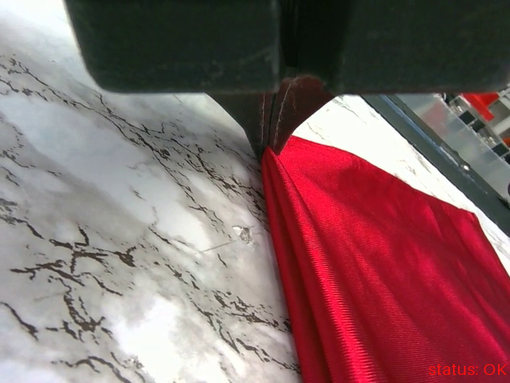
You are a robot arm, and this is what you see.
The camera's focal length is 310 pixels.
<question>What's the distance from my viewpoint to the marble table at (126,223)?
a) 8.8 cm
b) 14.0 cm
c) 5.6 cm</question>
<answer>a</answer>
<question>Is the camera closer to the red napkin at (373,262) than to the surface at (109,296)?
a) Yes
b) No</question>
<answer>b</answer>
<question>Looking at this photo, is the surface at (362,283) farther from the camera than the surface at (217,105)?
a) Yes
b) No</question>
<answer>b</answer>
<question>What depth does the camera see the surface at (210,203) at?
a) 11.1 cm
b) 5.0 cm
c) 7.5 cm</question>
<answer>a</answer>
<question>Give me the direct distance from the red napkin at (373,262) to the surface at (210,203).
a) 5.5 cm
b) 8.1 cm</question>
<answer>b</answer>
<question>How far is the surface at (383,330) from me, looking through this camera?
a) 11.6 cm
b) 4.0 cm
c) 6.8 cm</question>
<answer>a</answer>
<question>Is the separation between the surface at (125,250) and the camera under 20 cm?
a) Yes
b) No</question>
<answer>a</answer>
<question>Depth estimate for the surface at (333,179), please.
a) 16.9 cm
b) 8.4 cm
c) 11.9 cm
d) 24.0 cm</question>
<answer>a</answer>
